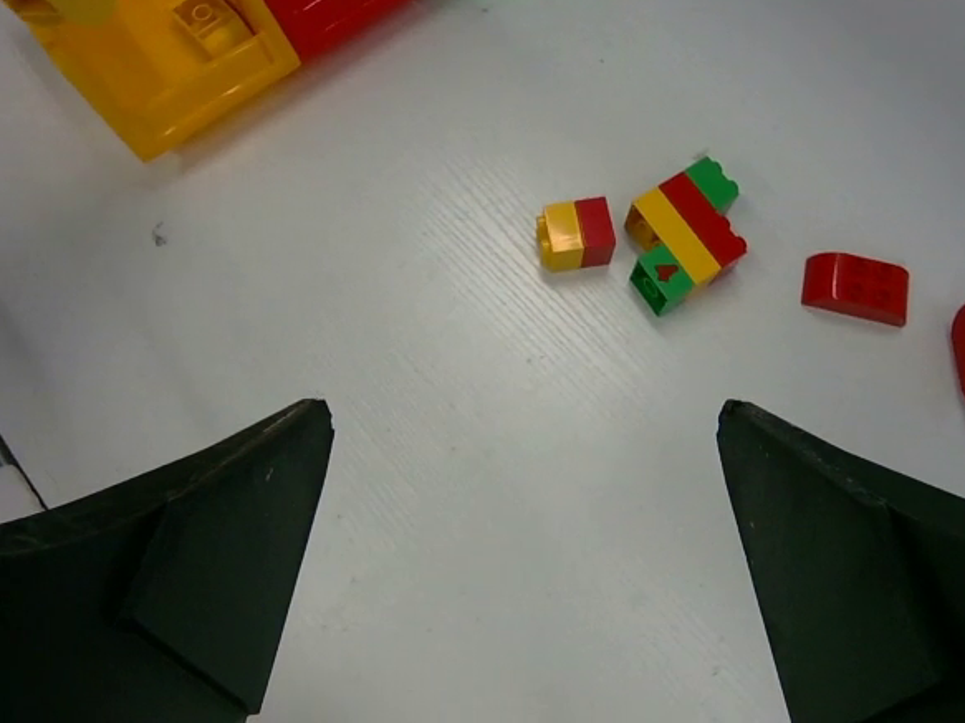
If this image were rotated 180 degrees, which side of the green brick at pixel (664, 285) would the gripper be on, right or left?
Right
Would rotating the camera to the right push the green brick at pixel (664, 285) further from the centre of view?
No
